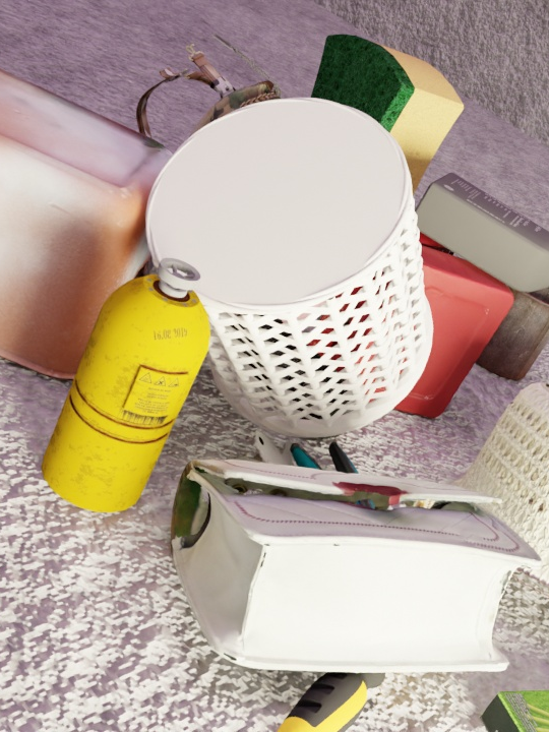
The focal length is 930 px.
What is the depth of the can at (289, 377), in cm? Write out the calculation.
Opposite edges: (222, 314), (325, 438)
True size ≈ 13.9 cm
Size in the image = √((325 - 222)² + (438 - 314)²) = 161 px
Depth = focal length × true size / size in the image = 930 × 13.9 / 161 = 80.3 cm
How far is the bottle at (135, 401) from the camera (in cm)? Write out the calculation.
Opposite edges: (181, 261), (82, 508)
True size ≈ 16.7 cm
Size in the image = √((181 - 82)² + (508 - 261)²) = 266 px
Depth = focal length × true size / size in the image = 930 × 16.7 / 266 = 58.4 cm
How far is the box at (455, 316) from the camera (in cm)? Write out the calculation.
Opposite edges: (459, 257), (433, 418)
True size ≈ 15.5 cm
Size in the image = √((459 - 433)² + (418 - 257)²) = 163 px
Depth = focal length × true size / size in the image = 930 × 15.5 / 163 = 88.4 cm
